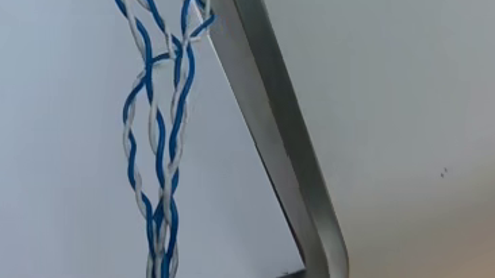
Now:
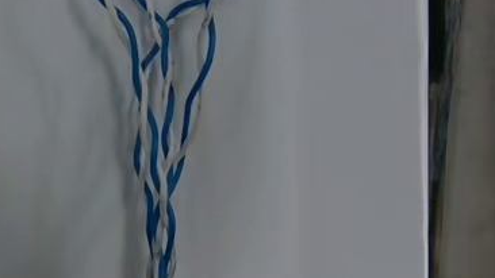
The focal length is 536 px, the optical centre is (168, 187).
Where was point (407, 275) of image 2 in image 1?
[226, 89]
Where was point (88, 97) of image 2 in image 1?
[50, 48]
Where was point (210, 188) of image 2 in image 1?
[114, 72]
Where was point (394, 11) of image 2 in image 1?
out of view
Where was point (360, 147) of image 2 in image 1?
[178, 35]
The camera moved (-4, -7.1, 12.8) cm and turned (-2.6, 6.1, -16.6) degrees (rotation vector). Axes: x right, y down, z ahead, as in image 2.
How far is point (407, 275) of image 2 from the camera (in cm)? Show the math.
Same point in image 1: (226, 89)
Lens distortion: small
With the camera's turn undone = (226, 89) rotated by (2.6, -6.1, 16.6) degrees = (199, 77)
Parallax in x = 199 - 407 = -208 px
Pixels from centre = 199 - 168 = 31 px
Depth = (focal length * move right - pixels from centre * move ahead) / parallax = (536 * (-4) - 31 * 12.8) / (-208) = (-2144 - 396.8) / (-208) = -2540.8 / (-208) = 12.2 cm
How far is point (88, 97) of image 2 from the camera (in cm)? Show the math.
Same point in image 1: (50, 48)
Lens distortion: small
With the camera's turn undone = (50, 48) rotated by (2.6, -6.1, 16.6) degrees = (38, -20)
Parallax in y = -20 - 97 = -117 px
Pixels from centre = -20 - 187 = -207 px
Depth = (focal length * move down - pixels from centre * move ahead) / parallax = (536 * (-7.1) - (-207) * 12.8) / (-117) = (-3805.6 - (-2649.6)) / (-117) = -1156 / (-117) = 9.9 cm
